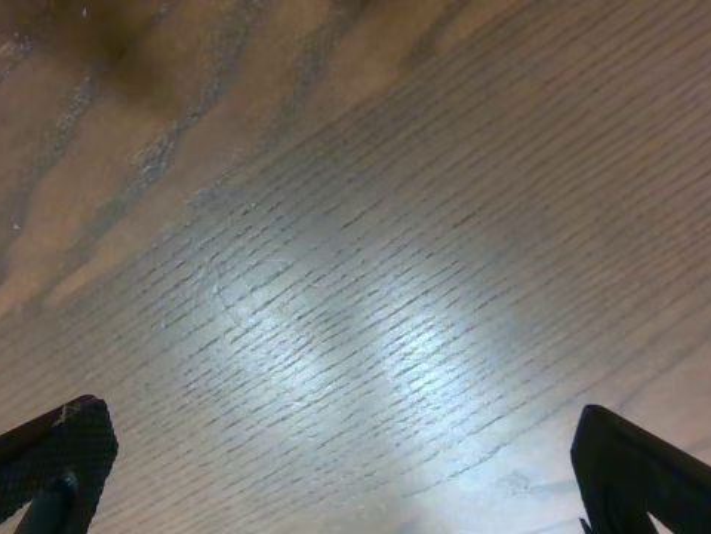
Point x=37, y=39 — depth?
12.8 cm.
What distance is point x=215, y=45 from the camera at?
13.4 cm.
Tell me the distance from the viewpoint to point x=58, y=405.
18.1 cm.
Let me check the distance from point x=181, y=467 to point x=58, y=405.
5.6 cm.
